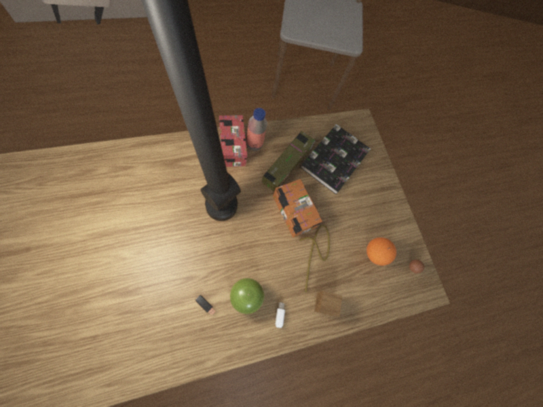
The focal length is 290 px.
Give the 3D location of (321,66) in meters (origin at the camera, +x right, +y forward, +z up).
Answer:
(0.354, 2.060, 0.974)

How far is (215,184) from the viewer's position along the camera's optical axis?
24.12 inches

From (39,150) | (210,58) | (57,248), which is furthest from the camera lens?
(210,58)

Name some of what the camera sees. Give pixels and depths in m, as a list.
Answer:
- plug [205,304]: 0.684 m
- box [296,207]: 0.747 m
- block [328,303]: 0.688 m

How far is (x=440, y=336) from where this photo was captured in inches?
59.76

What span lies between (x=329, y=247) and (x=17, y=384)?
74.3 centimetres

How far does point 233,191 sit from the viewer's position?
66.5 cm

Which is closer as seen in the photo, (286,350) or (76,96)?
(286,350)

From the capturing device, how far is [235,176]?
821 millimetres

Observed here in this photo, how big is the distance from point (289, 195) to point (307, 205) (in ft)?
0.176

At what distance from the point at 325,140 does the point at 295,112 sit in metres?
1.076

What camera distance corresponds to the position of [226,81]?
6.216 ft

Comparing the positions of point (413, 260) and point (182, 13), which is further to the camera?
point (413, 260)

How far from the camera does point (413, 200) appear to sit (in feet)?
5.847

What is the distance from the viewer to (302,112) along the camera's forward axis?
189.4 cm

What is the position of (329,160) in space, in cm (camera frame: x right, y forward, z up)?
(17.2, 86.4, 12.8)

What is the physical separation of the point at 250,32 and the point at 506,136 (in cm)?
197.4

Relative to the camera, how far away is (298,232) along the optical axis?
0.735 meters
